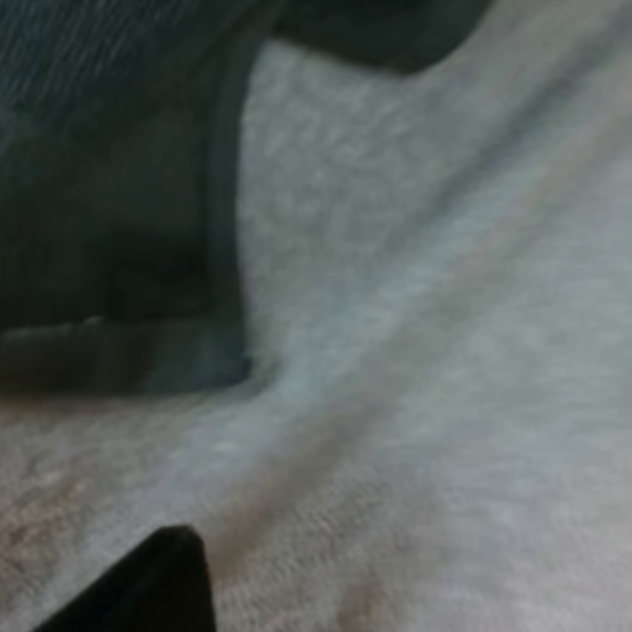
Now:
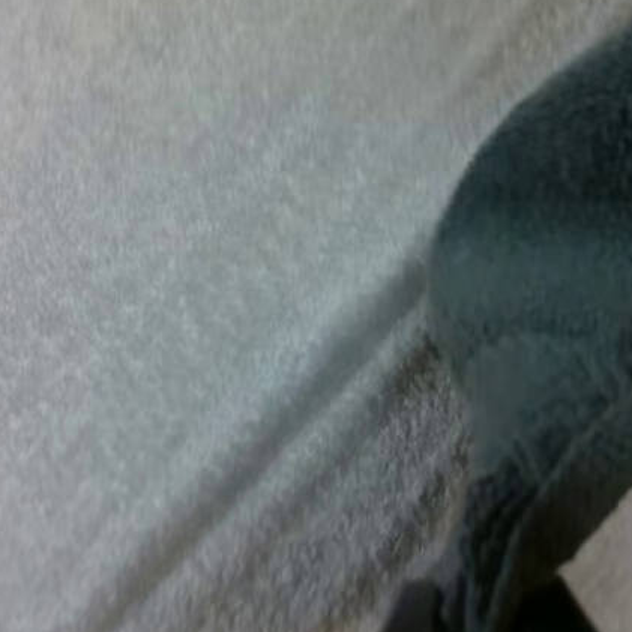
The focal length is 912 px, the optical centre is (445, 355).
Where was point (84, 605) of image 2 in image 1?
out of view
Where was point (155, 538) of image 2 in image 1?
out of view
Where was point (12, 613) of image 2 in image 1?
out of view
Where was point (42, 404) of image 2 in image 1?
out of view
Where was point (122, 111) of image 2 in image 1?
out of view
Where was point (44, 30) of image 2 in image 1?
out of view
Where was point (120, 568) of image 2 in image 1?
out of view
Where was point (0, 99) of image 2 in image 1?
out of view
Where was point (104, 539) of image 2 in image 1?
out of view
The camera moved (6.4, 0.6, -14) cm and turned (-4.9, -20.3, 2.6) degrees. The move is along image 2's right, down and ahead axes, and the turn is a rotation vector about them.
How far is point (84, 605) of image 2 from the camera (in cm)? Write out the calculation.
In image 1: out of view, so can't triangulate
Depth: about 39.8 cm
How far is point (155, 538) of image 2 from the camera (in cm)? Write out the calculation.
In image 1: out of view, so can't triangulate
Depth: about 39.8 cm
